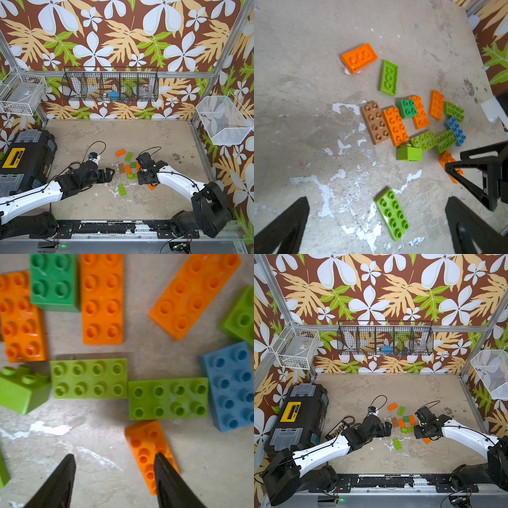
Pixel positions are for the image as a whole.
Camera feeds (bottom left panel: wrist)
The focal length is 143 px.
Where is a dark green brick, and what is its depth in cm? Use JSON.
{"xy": [54, 280], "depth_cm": 10.0}
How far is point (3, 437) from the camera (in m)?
0.145
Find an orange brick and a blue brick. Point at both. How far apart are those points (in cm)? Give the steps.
Orange brick: at (146, 445), depth ≈ 12.4 cm
Blue brick: at (230, 388), depth ≈ 11.3 cm
Gap across the image ≈ 8.0 cm
Depth gap = 12.4 − 11.3 = 1.1 cm
Straight-line distance = √(gap across the image² + depth gap²) = √(8.0² + 1.1²) = 8.1 cm
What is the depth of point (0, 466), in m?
0.144
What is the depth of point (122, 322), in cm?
11.0
